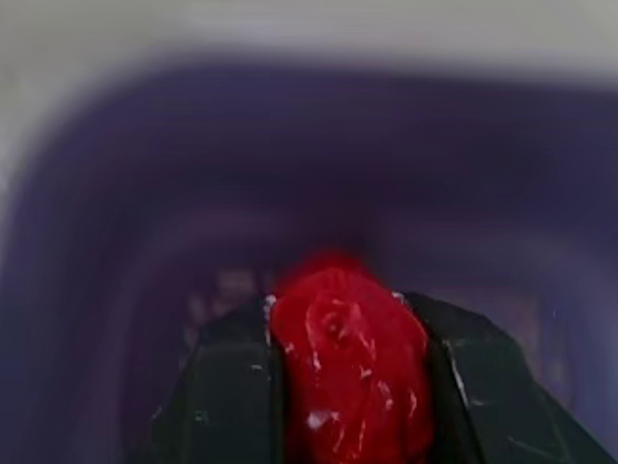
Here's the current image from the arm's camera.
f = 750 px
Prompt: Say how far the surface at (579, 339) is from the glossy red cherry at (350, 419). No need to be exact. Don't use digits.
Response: twelve centimetres

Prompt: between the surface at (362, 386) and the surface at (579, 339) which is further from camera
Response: the surface at (579, 339)

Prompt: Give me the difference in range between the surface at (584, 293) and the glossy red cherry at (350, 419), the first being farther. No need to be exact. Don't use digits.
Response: ten centimetres

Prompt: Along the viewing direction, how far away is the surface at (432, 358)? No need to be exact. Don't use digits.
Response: eight centimetres

